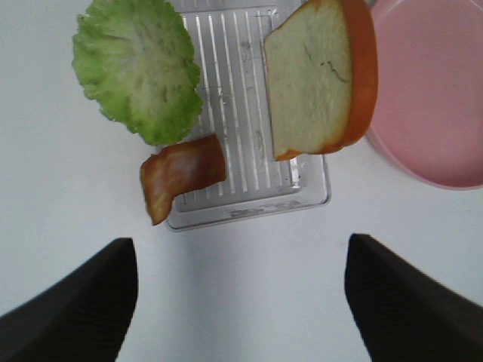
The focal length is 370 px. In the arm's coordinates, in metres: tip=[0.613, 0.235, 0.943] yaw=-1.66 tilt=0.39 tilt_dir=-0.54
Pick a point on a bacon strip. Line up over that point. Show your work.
Bacon strip: pixel (189, 166)
Spot straight below the gripper: (193, 195)
Gap right in the image ≈ -0.004 m
Gap up in the image ≈ 0.026 m
Image right, in the arm's axes = (cos(yaw), sin(yaw)) = (cos(-1.66), sin(-1.66)) = (-0.089, -0.996)
Image up, in the arm's axes = (-sin(yaw), cos(yaw)) = (0.996, -0.089)
Move = gap right × image right + gap up × image up = -0.004 × (-0.089, -0.996) + 0.026 × (0.996, -0.089) = (0.026, 0.002) m
New position = tip + move = (0.613, 0.235) + (0.026, 0.002) = (0.639, 0.237) m
Length of the move = √(0.026² + 0.002²) = 0.026 m
Lined up before moving (within 0.02 m)? 0.026 ≥ 0.02, so no
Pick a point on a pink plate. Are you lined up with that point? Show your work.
Pink plate: pixel (426, 127)
Spot straight below the gripper: (193, 195)
Gap right in the image ≈ 0.226 m
Gap up in the image ≈ 0.067 m
Image right, in the arm's axes = (cos(yaw), sin(yaw)) = (cos(-1.66), sin(-1.66)) = (-0.089, -0.996)
Image up, in the arm's axes = (-sin(yaw), cos(yaw)) = (0.996, -0.089)
Move = gap right × image right + gap up × image up = 0.226 × (-0.089, -0.996) + 0.067 × (0.996, -0.089) = (0.047, -0.231) m
New position = tip + move = (0.613, 0.235) + (0.047, -0.231) = (0.660, 0.004) m
Length of the move = √(0.047² + (-0.231)²) = 0.236 m
Lined up (within 0.02 m)? 0.236 ≥ 0.02, so no
